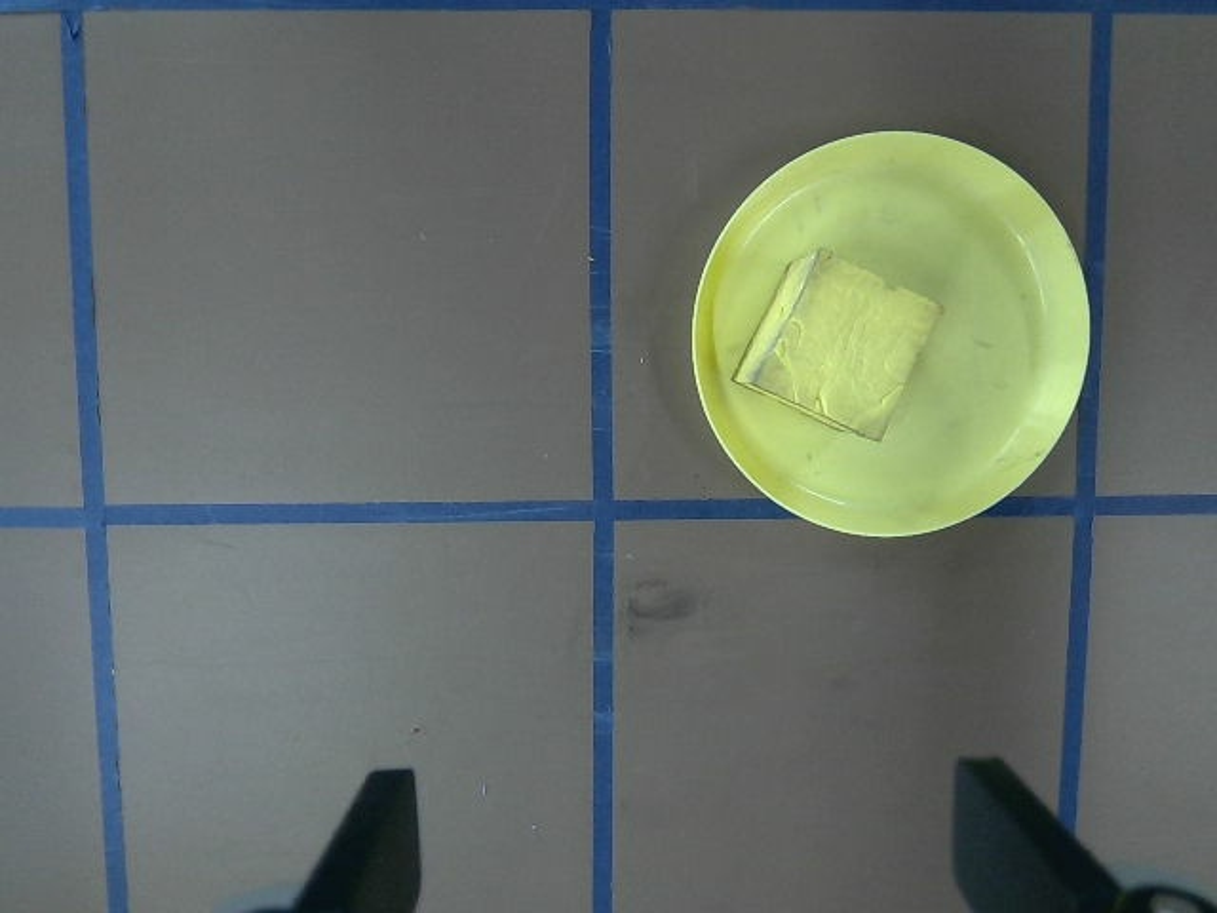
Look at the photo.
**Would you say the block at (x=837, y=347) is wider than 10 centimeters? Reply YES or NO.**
NO

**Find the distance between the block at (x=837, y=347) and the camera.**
Approximately 37.2 centimeters

